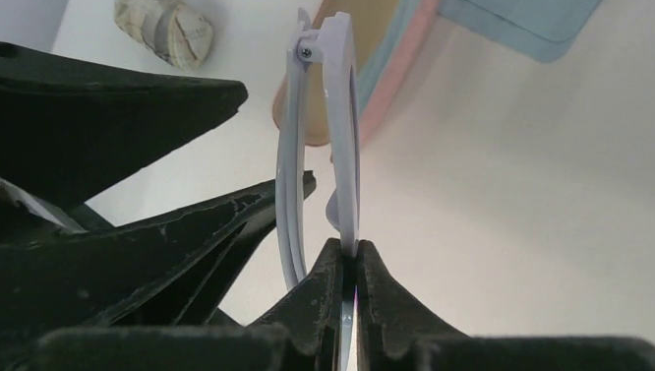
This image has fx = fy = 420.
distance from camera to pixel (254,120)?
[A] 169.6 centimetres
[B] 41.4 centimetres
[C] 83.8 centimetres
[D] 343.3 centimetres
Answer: [B] 41.4 centimetres
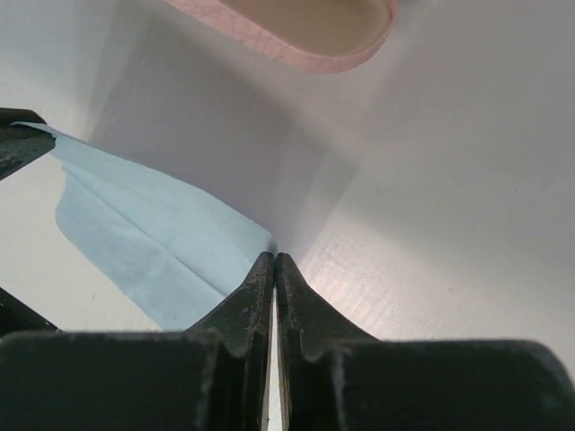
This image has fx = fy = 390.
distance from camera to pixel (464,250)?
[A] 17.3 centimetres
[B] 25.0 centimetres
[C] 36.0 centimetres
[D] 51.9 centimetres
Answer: [A] 17.3 centimetres
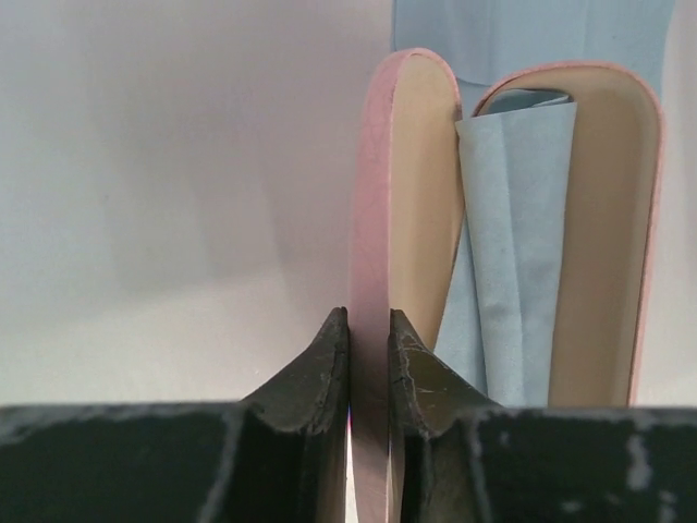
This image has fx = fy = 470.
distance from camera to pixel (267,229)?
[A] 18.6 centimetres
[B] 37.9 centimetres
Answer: [A] 18.6 centimetres
